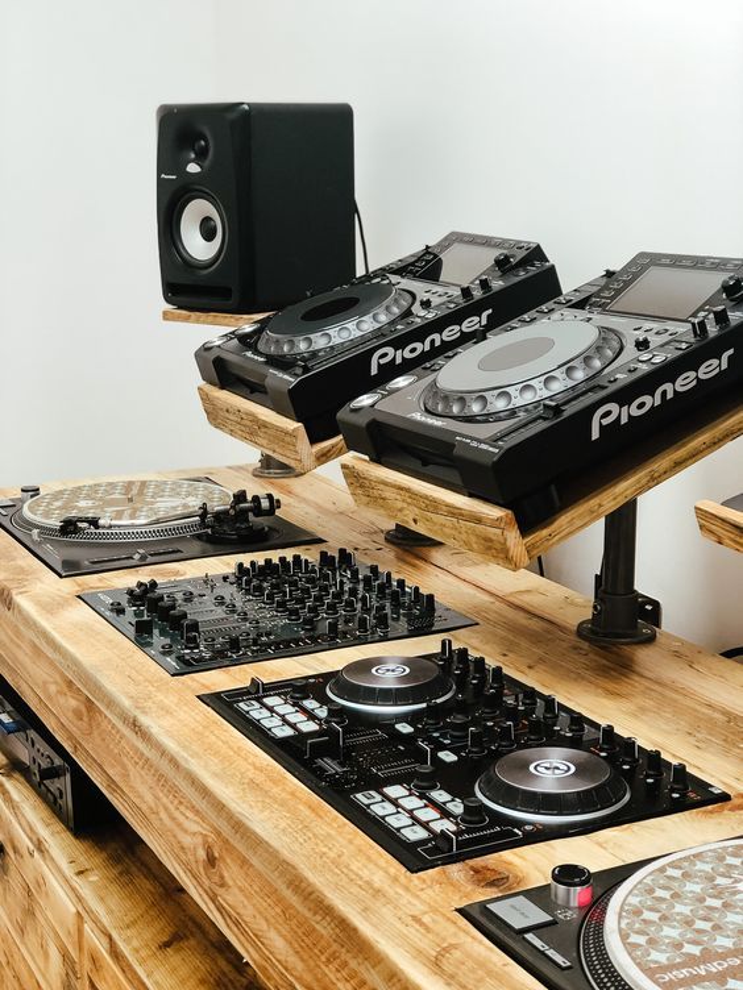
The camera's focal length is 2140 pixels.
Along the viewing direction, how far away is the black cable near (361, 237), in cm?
335.0 cm
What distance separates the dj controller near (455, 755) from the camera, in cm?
216.7 cm
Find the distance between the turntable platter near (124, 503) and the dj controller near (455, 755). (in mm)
958 mm
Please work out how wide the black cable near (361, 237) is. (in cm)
0.8 cm
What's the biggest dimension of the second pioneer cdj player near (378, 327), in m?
0.453 m
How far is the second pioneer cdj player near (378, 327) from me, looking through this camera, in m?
2.677 m
